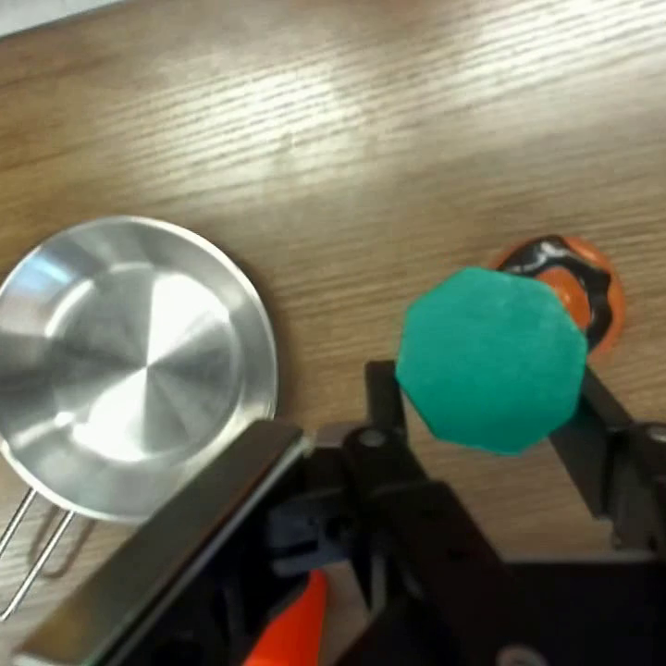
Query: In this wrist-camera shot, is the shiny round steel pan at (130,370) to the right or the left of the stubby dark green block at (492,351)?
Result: left
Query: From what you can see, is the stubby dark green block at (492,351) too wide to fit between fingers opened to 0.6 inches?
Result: yes
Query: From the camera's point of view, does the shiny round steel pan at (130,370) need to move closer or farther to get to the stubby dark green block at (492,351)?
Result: closer
